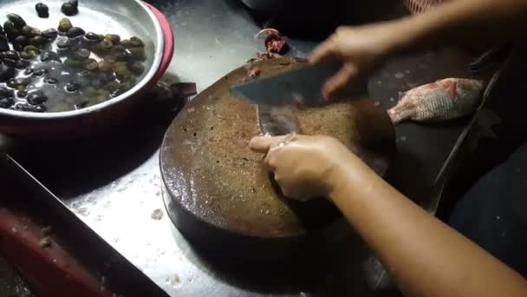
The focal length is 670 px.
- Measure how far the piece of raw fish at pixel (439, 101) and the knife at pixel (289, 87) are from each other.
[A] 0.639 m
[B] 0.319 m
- B
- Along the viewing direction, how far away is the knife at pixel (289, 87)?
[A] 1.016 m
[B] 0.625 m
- A
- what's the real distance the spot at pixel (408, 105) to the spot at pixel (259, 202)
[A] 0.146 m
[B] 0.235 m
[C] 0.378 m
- C
